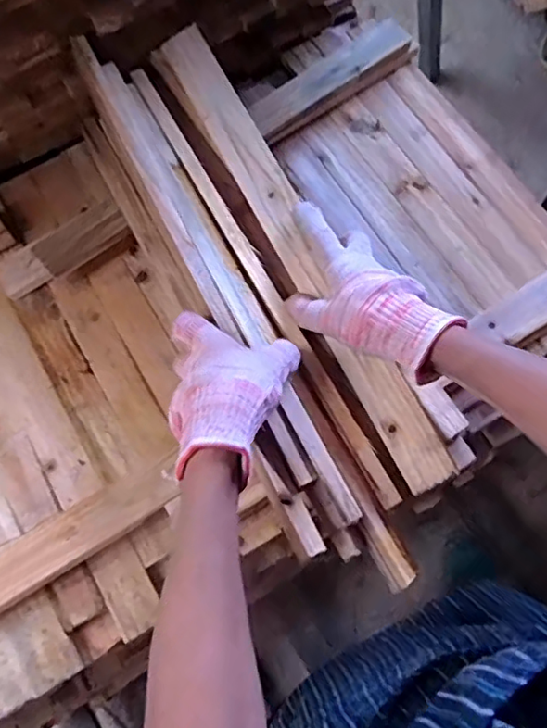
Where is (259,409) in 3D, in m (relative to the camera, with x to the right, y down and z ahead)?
(-0.010, 0.032, 0.404)

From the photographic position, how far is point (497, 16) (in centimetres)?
169.8

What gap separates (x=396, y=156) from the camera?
0.655 meters

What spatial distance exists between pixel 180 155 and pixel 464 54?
56.26 inches

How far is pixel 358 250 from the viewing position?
505 mm

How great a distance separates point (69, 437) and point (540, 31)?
5.952 ft

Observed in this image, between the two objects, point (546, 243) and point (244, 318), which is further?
point (546, 243)

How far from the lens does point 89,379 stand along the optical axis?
0.585 metres

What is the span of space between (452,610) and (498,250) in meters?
0.492

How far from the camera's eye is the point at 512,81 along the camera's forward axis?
168.7cm

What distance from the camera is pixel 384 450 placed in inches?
18.78

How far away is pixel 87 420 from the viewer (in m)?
0.570

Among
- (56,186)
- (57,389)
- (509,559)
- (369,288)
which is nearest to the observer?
(369,288)

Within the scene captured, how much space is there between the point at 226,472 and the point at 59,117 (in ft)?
1.568

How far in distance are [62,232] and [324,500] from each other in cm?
38.9

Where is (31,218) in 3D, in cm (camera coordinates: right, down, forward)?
(-27.0, -16.3, 64.8)

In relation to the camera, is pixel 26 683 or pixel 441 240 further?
pixel 441 240

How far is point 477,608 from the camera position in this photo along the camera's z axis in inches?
29.62

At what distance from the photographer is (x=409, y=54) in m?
0.683

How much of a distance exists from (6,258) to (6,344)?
96 mm

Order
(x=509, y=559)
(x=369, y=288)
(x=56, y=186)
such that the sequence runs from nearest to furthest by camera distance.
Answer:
(x=369, y=288)
(x=56, y=186)
(x=509, y=559)

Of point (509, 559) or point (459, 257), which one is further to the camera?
point (509, 559)

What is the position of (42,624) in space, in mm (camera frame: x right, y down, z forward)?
(-202, 228, 507)
